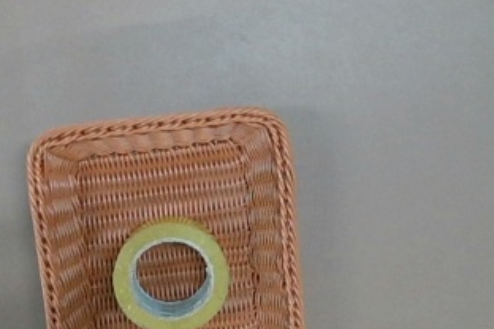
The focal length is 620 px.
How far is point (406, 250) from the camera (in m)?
0.64
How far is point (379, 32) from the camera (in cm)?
61.1
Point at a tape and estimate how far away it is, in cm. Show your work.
Location: (159, 315)
Opposite edges: (113, 276), (228, 276)
Apparent size = 228 − 113 = 115 px
Actual size ≈ 11.3 cm
Depth = focal length × actual size ÷ apparent size = 620 × 11.3 ÷ 115 = 60.9 cm
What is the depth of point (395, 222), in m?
0.64
